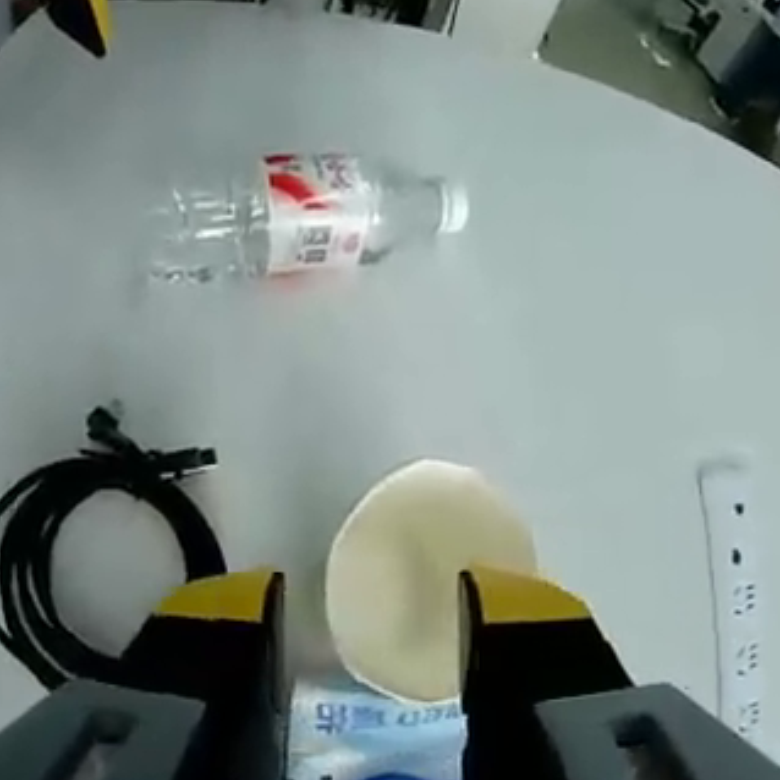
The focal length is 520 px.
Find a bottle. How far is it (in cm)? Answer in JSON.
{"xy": [301, 211], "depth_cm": 23.5}
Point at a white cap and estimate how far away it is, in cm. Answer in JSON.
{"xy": [456, 196], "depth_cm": 27.7}
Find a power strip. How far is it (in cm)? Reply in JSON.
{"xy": [727, 480], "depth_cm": 26.8}
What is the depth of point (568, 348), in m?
0.292
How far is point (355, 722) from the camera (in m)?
0.160
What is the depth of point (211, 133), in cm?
32.2
